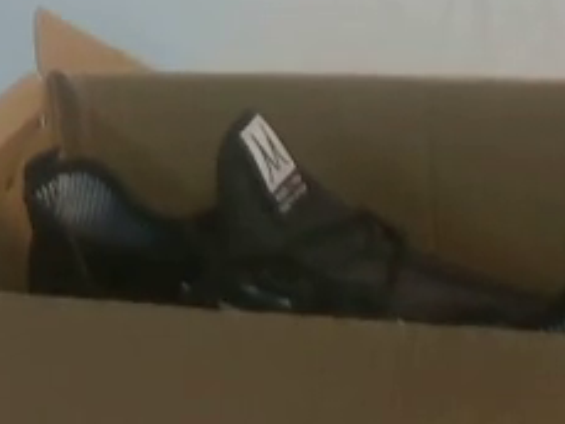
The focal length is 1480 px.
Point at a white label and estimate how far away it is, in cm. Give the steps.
Position in the image: (275, 166)
Endpoints: (251, 121), (283, 180)
Span in the image = √((283 − 251)² + (180 − 121)²) = 67 px
Actual span ≈ 2.8 cm
Distance from the camera = focal length × actual span ÷ span in the image = 1480 × 2.8 ÷ 67 = 61.9 cm
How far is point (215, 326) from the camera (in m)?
0.469
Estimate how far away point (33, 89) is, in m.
0.692
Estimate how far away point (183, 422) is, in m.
0.489
